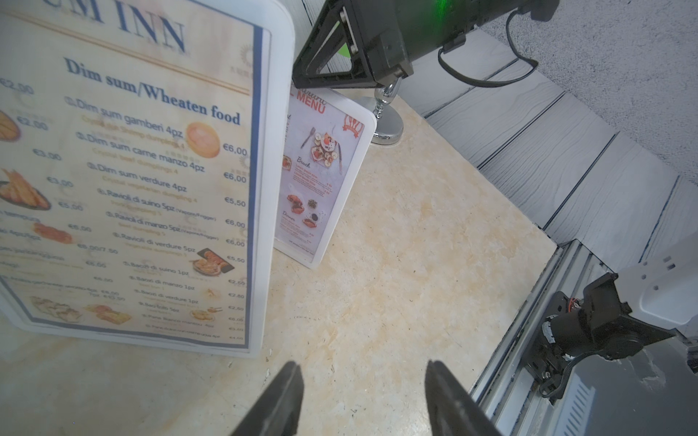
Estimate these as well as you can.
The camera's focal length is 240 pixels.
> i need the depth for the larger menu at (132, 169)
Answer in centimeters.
15.0 cm
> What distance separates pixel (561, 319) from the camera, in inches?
15.9 in
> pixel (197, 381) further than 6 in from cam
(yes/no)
yes
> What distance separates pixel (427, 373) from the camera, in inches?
3.6 in
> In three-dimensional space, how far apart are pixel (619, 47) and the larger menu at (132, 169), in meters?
0.763 m
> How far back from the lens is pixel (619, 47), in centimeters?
46.0 cm
